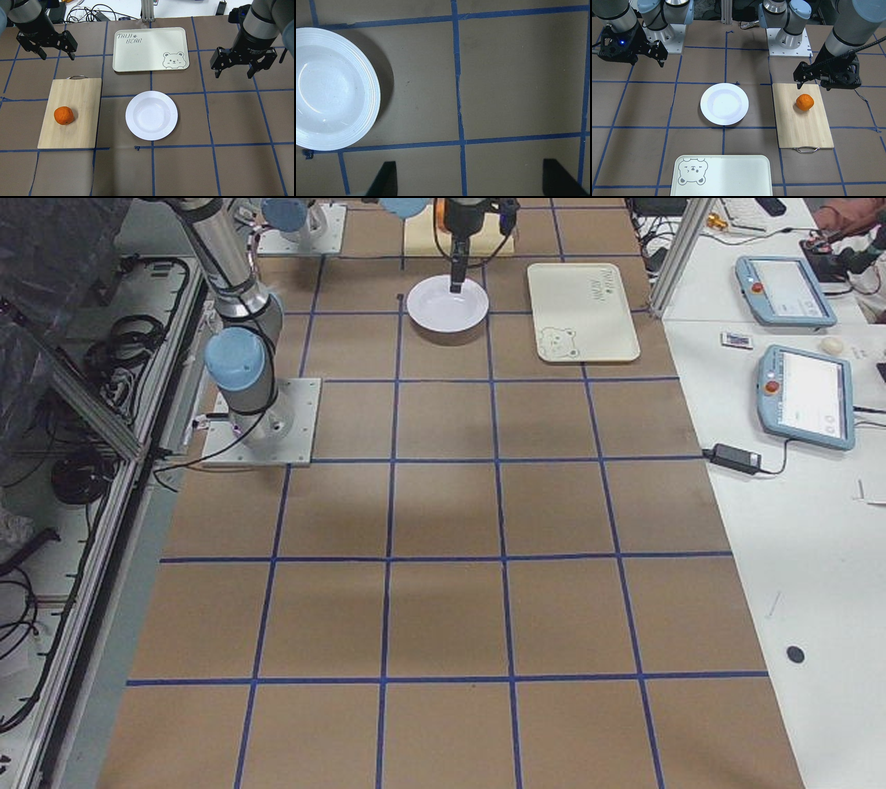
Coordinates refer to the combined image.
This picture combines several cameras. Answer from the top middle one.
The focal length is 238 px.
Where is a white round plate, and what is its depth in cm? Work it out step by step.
Pixel: (328, 96)
Edge pixels: (332, 32), (332, 150)
Size in the image = 150 - 32 = 118 px
Actual size: about 21.7 cm
Depth = focal length * actual size / size in the image = 238 * 21.7 / 118 = 43.8 cm
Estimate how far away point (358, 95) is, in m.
0.43
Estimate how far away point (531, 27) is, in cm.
42.0
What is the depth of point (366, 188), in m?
0.50
